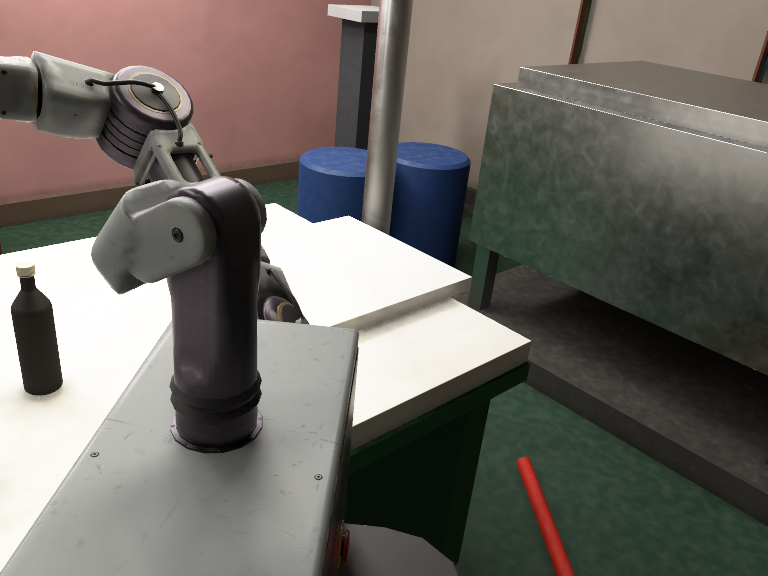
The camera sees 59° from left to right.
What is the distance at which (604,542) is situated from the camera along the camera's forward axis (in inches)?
87.60

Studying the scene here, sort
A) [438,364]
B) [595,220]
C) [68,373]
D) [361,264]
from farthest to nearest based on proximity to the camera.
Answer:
1. [595,220]
2. [361,264]
3. [438,364]
4. [68,373]

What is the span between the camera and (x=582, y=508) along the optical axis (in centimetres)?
235.6

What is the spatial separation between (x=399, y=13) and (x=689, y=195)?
1.197 metres

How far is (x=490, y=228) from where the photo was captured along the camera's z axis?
3.093 meters

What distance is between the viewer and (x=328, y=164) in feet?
11.297

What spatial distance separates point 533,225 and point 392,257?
118.1 cm

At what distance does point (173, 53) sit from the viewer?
4.365m

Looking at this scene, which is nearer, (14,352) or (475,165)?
(14,352)

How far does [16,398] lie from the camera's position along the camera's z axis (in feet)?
4.177

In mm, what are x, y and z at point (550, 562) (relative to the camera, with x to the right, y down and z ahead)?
(522, 861, 2129)

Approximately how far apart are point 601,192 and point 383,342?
1.443 metres

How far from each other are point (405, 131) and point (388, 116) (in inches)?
127.55

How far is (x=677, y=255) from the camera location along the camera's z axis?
247.2 centimetres

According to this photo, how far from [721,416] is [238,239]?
9.069ft

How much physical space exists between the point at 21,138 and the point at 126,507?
414.0cm

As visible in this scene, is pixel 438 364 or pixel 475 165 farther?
pixel 475 165

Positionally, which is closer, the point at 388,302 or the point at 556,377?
the point at 388,302

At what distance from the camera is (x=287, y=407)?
54.9 centimetres

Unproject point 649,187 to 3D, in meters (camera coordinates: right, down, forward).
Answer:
(0.973, -0.368, 2.489)

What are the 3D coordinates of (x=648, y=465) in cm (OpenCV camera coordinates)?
(101.2, 67.9, 259.7)

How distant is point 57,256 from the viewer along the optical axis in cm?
182.2

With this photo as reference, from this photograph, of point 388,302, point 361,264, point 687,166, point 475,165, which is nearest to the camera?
point 388,302
